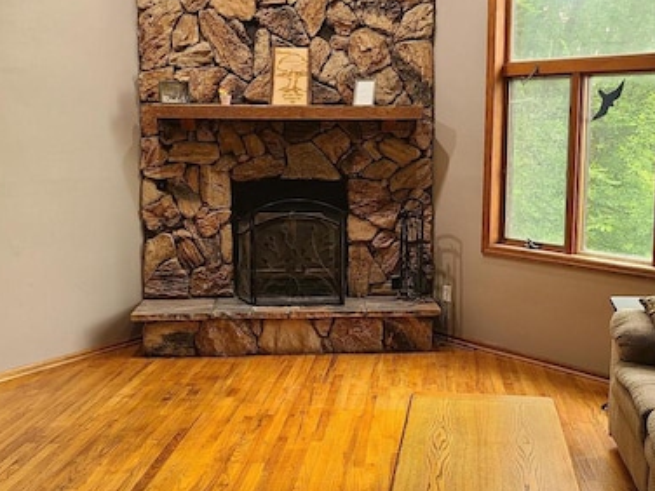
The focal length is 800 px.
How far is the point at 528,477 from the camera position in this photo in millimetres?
2308

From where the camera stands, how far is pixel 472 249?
520 cm

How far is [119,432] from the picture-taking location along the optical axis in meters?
3.95

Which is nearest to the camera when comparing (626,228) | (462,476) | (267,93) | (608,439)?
(462,476)

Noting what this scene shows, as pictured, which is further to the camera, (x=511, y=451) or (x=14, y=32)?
(x=14, y=32)

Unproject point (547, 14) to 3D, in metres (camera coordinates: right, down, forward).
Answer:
(1.35, -1.41, 4.74)

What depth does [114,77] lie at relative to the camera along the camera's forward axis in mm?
5220

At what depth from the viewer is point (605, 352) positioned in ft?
14.7

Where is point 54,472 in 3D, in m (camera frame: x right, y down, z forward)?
(-1.14, 0.96, 3.51)

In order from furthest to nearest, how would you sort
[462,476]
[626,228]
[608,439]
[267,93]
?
[267,93]
[626,228]
[608,439]
[462,476]

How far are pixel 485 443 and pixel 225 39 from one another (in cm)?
360

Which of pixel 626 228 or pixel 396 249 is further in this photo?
pixel 396 249

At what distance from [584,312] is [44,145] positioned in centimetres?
334

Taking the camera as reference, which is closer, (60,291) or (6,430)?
(6,430)

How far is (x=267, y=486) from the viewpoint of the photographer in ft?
10.9

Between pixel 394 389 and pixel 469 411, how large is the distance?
1665mm

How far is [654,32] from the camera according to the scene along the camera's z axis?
4.24m

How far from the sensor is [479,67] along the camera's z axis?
16.4ft

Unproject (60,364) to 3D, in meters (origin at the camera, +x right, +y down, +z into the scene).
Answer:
(-1.62, 0.72, 5.05)

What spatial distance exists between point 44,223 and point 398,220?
2217 mm

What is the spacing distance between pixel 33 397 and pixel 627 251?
11.1ft

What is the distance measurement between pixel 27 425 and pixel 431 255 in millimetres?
2695

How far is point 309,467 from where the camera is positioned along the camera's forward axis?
3493 mm
